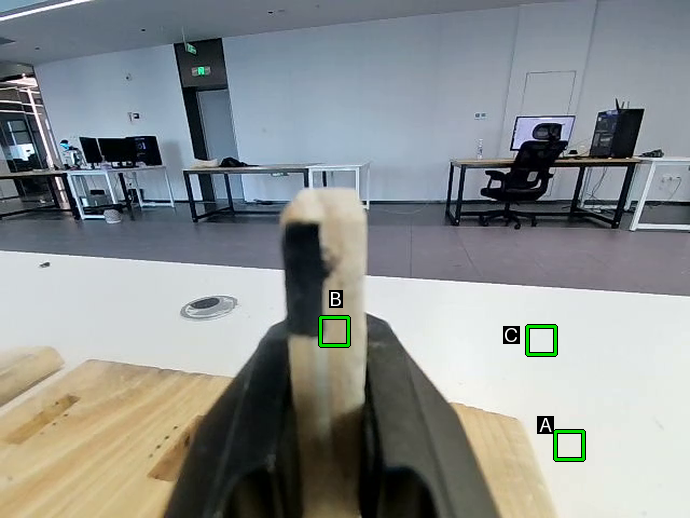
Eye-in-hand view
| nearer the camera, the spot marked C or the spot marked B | The spot marked B. |
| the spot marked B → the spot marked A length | 184 mm. |
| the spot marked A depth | 172 mm. |
